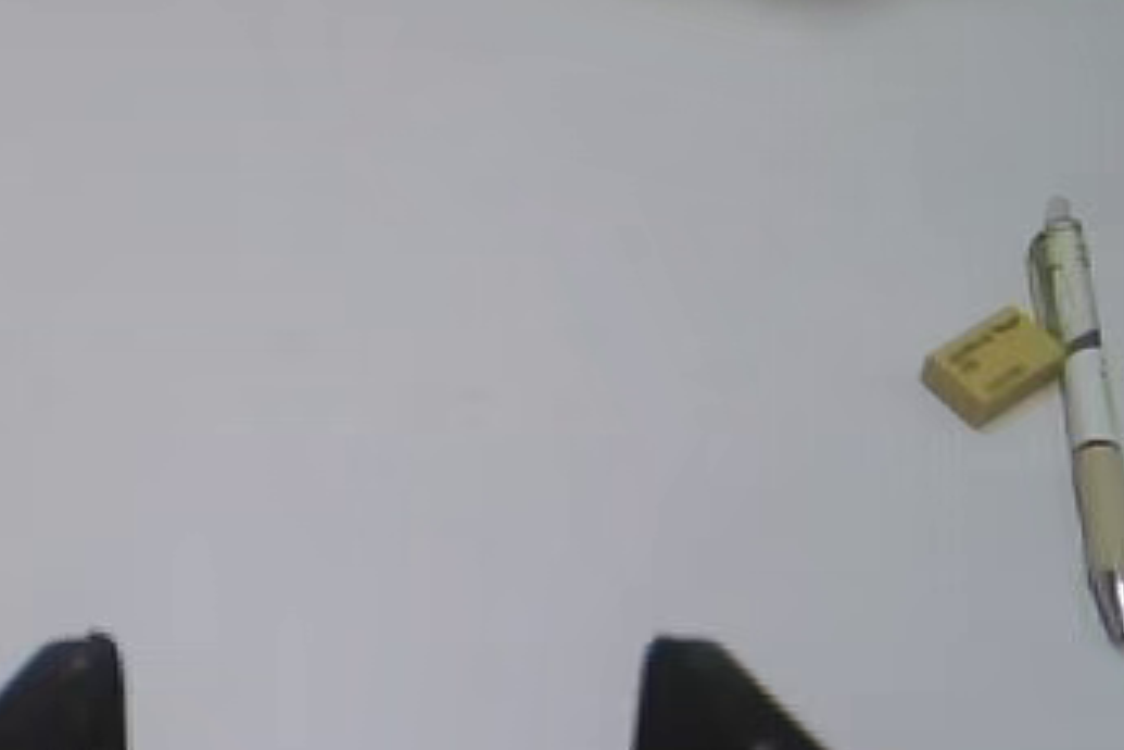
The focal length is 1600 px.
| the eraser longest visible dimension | 34mm. |
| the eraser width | 23mm. |
